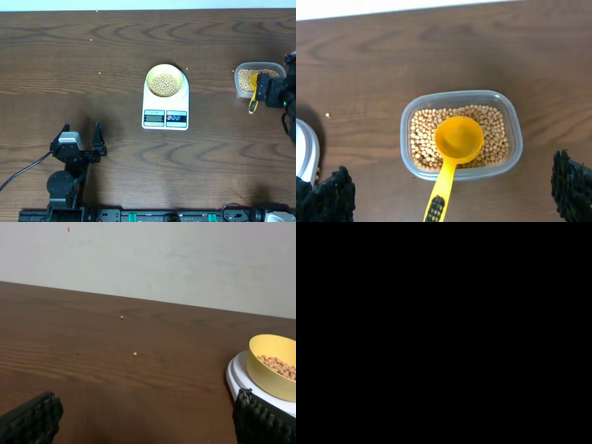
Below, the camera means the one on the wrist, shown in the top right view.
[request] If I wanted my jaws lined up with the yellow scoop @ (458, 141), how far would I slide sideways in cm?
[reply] right: 1.7 cm
